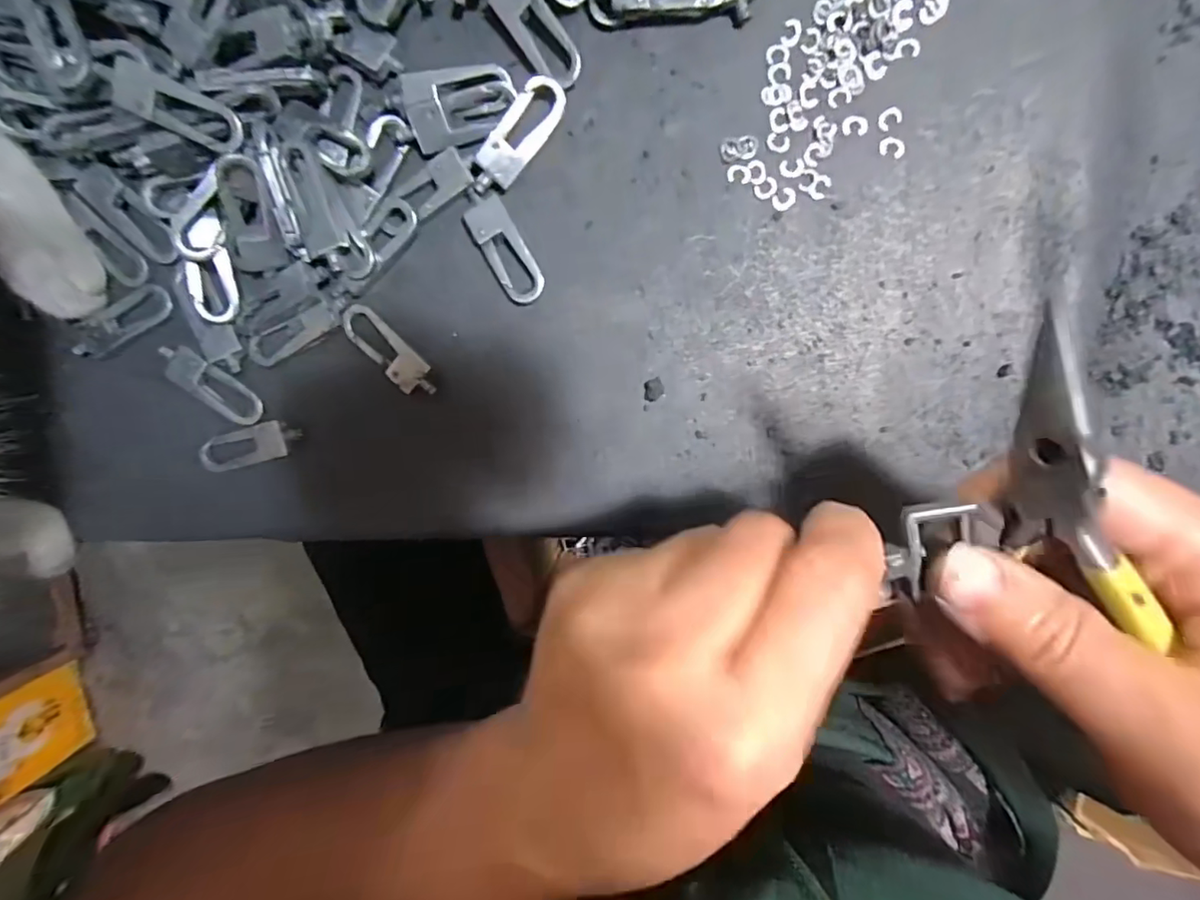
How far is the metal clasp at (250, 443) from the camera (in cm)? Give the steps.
Edges: (198, 459), (302, 432)
Physical span ≈ 4.3 cm
Span in pixels = √((302 - 198)² + (459 - 432)²) = 107 px
Focal length ≈ 530 px
Distance from the camera = focal length · physical span / span in pixels = 530 · 4.3 / 107 = 21.3 cm
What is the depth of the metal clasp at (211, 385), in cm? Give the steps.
Edges: (159, 349), (261, 419)
Physical span ≈ 4.8 cm
Span in pixels = √((261 - 159)² + (419 - 349)²) = 124 px
Distance from the camera = focal length · physical span / span in pixels = 530 · 4.8 / 124 = 20.5 cm
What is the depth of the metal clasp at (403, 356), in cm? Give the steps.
Edges: (346, 309), (432, 394)
Physical span ≈ 4.6 cm
Span in pixels = √((432 - 346)² + (394 - 309)²) = 121 px
Distance from the camera = focal length · physical span / span in pixels = 530 · 4.6 / 121 = 20.1 cm
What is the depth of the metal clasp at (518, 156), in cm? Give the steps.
Edges: (557, 82), (487, 178)
Physical span ≈ 4.1 cm
Span in pixels = √((557 - 487)² + (178 - 82)²) = 119 px
Distance from the camera = focal length · physical span / span in pixels = 530 · 4.1 / 119 = 18.3 cm
